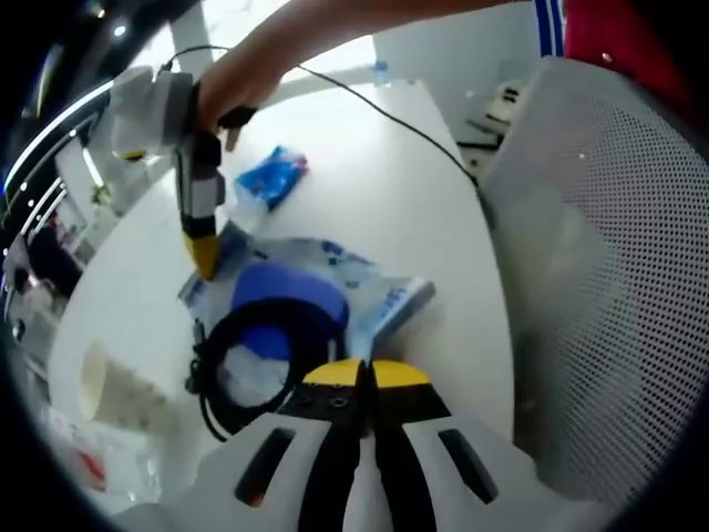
Input: Work out how far point [176, 361] is from the camera's viewpoint.
Output: ~0.151 m
Input: Which would the camera see as farther away: the small blue packet at [271, 175] or point [484, 130]?
Output: point [484, 130]
Input: closer one? point [339, 147] / point [280, 351]
Output: point [280, 351]
Input: So how far away from us is point [353, 136] in this picture?
Output: ~0.441 m
